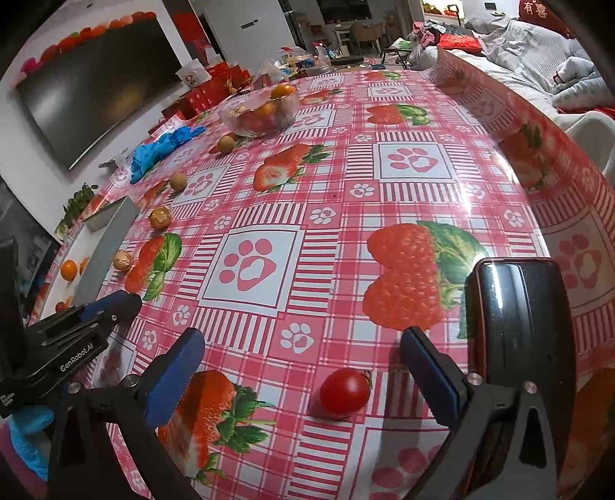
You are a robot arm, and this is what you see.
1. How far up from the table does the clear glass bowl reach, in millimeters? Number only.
49
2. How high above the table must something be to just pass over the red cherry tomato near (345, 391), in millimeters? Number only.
19
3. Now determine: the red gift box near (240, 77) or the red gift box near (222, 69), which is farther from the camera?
red gift box near (240, 77)
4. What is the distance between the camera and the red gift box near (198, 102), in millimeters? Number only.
1605
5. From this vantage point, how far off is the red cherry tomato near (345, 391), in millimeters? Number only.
90
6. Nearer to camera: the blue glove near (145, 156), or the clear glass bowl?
clear glass bowl
